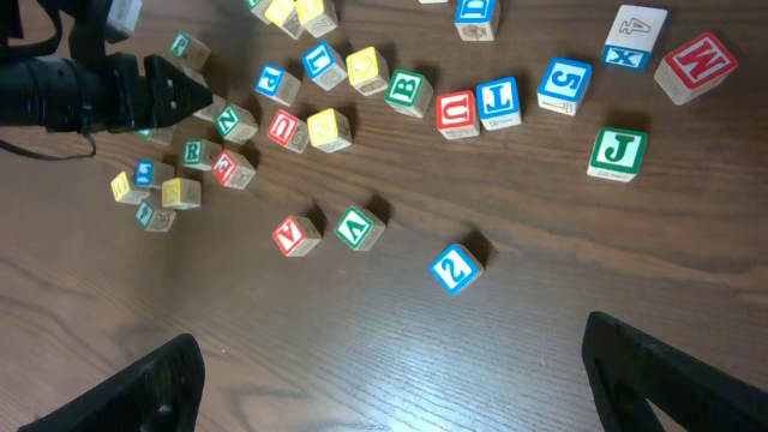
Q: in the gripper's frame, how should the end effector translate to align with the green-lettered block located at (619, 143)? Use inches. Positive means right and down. (6.5, -0.2)
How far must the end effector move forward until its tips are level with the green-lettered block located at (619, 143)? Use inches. 7.6
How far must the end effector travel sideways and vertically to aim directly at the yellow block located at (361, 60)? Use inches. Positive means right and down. (-0.8, -2.0)
